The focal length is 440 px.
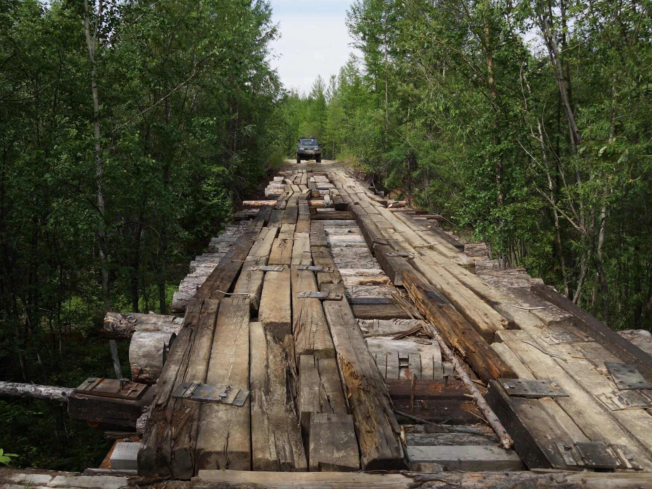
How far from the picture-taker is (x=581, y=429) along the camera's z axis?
1928mm

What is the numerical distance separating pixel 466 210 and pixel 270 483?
376 inches

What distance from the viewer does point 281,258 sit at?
4.76m

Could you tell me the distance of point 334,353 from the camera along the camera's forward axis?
8.41ft

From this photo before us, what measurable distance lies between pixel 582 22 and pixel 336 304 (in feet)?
25.0

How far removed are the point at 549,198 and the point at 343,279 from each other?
22.1ft

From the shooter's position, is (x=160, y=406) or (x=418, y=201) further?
(x=418, y=201)

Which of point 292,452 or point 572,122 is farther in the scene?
point 572,122

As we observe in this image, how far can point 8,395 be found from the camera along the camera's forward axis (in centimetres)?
364

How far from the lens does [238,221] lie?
307 inches

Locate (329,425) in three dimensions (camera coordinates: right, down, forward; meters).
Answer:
(0.01, 0.76, 1.86)

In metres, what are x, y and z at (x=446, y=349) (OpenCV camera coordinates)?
(0.78, 0.68, 2.84)

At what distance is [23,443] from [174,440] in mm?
8312

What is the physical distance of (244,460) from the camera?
172 centimetres

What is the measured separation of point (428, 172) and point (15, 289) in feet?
52.1

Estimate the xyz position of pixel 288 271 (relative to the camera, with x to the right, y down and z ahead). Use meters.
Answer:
(-0.36, 0.26, 4.25)

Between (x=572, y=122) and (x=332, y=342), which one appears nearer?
(x=332, y=342)

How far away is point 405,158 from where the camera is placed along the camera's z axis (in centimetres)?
1999

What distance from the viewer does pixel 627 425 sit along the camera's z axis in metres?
1.96

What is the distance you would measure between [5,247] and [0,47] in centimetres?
326

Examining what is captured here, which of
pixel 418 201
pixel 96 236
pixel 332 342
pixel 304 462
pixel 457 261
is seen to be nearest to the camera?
pixel 304 462

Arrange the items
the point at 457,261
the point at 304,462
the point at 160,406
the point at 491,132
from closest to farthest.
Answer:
the point at 304,462 → the point at 160,406 → the point at 457,261 → the point at 491,132

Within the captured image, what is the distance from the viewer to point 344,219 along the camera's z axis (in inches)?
309
